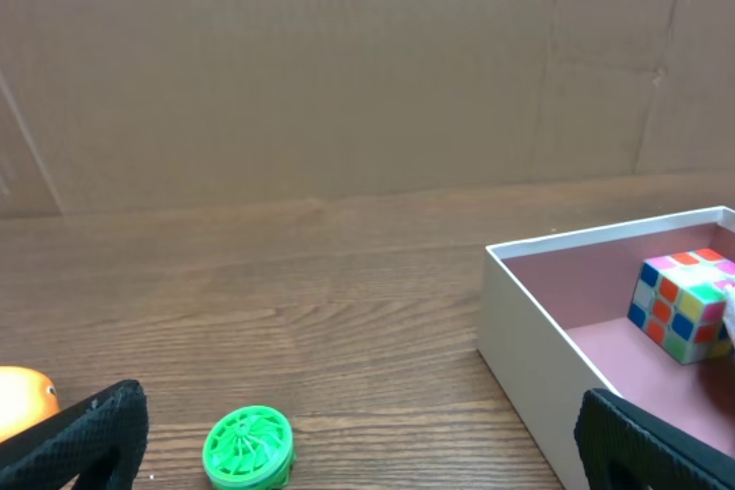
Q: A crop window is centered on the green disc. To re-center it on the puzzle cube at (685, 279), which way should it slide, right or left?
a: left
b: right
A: b
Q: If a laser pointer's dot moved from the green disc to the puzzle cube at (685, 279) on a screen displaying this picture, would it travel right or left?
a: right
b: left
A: a
